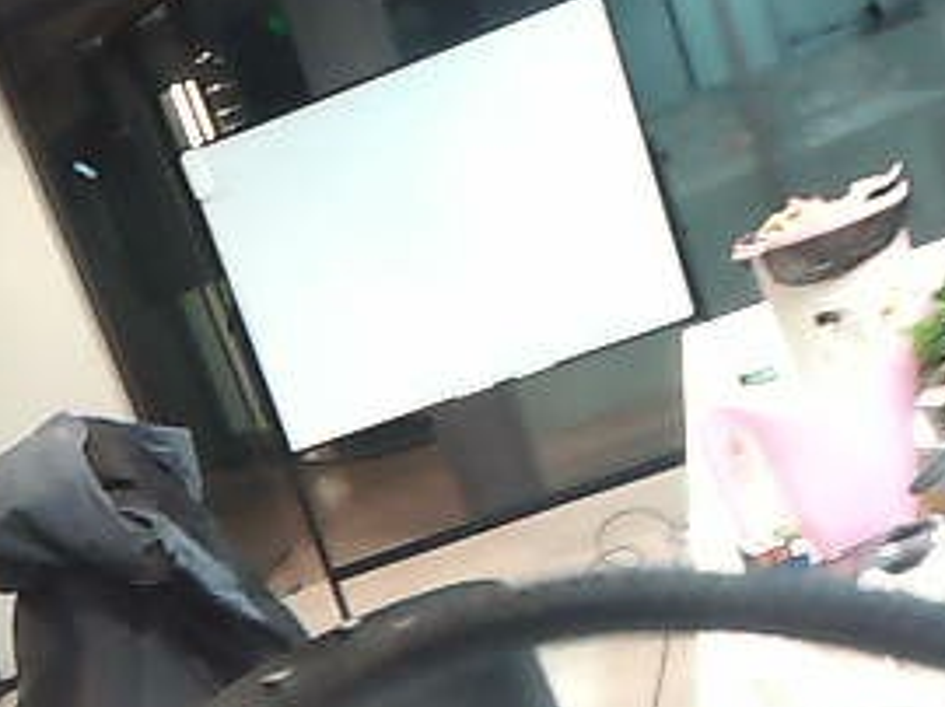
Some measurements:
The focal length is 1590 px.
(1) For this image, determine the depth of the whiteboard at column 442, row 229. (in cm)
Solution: 439.1
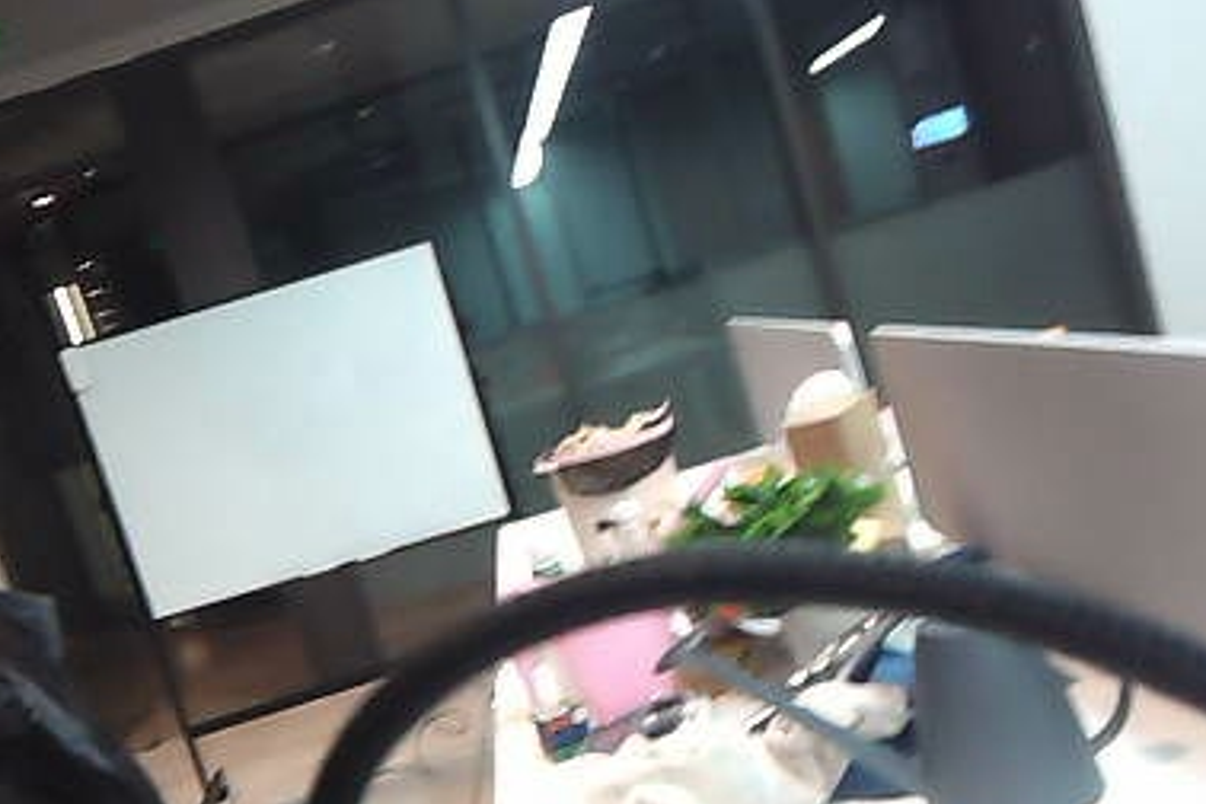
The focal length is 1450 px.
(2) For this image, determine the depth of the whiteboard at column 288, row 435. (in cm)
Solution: 454.3
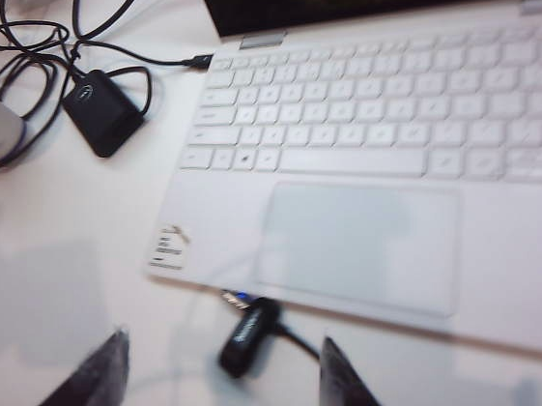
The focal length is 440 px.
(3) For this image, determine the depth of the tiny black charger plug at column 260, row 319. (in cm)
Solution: 25.2
